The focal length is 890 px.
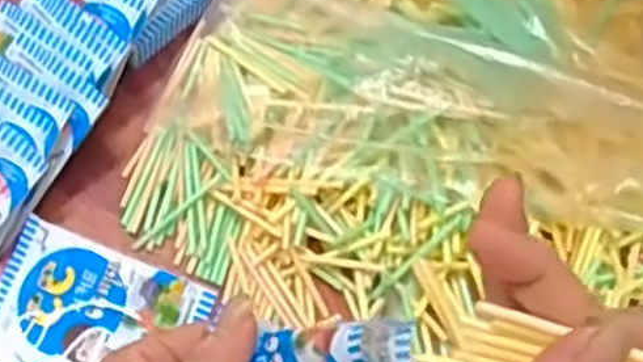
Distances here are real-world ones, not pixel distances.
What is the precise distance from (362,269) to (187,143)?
11.8 cm

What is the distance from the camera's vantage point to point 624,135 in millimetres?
508

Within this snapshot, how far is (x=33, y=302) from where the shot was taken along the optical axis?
17.10 inches

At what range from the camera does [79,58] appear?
1.553 feet

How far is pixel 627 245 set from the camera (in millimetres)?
495

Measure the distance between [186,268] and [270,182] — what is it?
6.4 centimetres

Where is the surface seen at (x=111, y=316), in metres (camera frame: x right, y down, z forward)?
(-0.106, 0.069, 0.438)

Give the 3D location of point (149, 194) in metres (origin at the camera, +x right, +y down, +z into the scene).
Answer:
(-0.095, 0.007, 0.483)

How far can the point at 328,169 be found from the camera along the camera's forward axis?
483 mm

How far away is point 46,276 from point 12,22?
143 mm

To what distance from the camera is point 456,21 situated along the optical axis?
505 mm

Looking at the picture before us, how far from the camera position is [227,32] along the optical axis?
0.509 meters

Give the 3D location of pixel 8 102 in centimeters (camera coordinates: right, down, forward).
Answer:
(-16.6, -4.2, 45.6)

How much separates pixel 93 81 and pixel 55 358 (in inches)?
5.87

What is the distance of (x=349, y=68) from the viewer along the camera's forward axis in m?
0.501

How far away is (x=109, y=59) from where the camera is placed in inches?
18.81
